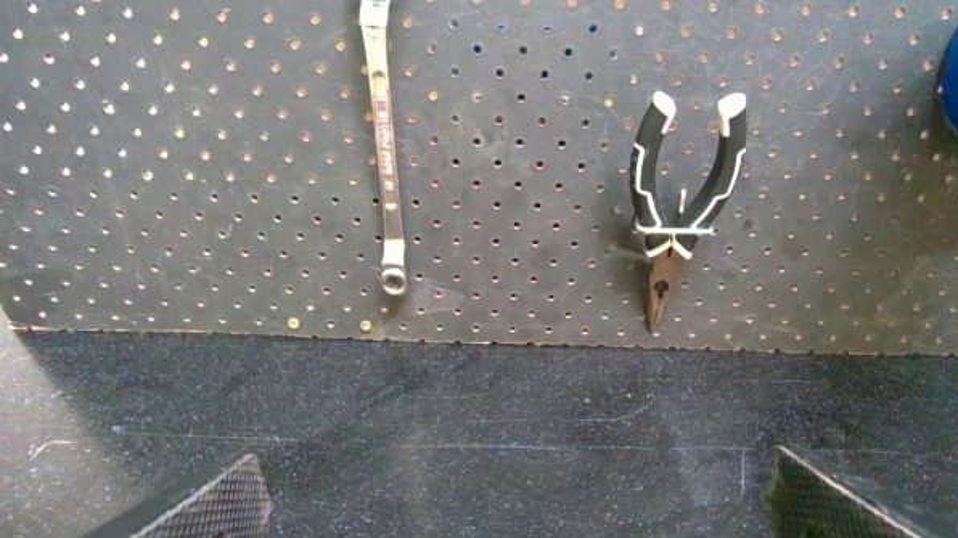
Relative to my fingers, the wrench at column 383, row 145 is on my left.
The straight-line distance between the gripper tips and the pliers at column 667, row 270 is twenty-six centimetres.
